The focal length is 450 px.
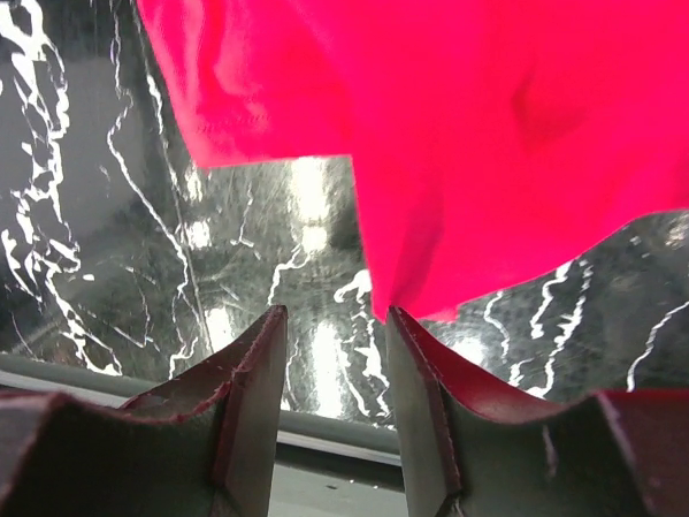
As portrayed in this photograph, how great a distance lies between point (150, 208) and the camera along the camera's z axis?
0.595 feet

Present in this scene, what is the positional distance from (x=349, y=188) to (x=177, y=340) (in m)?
0.12

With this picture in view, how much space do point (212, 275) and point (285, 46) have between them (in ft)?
0.33

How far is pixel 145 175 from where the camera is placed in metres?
0.17

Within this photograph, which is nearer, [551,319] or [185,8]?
[185,8]

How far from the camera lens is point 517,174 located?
5.00 inches

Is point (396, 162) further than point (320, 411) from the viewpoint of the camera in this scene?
No

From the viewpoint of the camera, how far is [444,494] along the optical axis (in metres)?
0.07

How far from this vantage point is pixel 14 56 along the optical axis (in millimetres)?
164

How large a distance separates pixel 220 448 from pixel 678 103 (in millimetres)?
129

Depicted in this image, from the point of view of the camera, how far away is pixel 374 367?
0.625ft

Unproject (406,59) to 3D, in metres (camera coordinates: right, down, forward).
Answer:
(0.016, -0.053, 0.119)

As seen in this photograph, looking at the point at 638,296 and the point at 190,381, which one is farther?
the point at 638,296

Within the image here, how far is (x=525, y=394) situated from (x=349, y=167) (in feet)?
0.31

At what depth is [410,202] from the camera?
137mm

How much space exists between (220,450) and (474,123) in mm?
101

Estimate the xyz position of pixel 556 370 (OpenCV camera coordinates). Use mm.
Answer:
(79, 41, 167)

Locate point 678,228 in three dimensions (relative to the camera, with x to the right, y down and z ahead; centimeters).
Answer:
(9.8, -0.9, 13.2)

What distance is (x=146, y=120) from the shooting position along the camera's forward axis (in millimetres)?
162

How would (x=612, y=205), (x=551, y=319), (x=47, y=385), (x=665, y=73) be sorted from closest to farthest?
(x=665, y=73) → (x=612, y=205) → (x=551, y=319) → (x=47, y=385)

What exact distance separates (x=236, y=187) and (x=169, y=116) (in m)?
0.03

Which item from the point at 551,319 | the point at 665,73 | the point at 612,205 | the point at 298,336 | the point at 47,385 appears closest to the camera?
the point at 665,73

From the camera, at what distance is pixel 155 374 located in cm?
23.4
